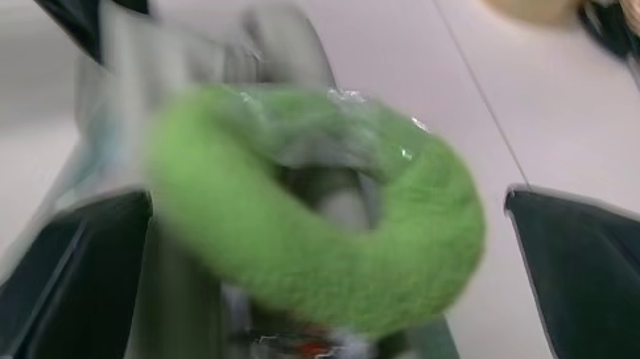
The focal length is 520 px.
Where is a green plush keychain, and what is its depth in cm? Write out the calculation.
Location: (222, 143)
Opposite edges: (151, 141), (478, 261)
Span in the image = sqrt((478 - 151)**2 + (261 - 141)**2) = 348 px
Physical span ~ 6.6 cm
Distance = focal length * physical span / span in the image = 520 * 6.6 / 348 = 9.9 cm
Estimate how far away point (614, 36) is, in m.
0.405
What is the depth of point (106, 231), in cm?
7.7
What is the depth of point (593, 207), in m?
0.082
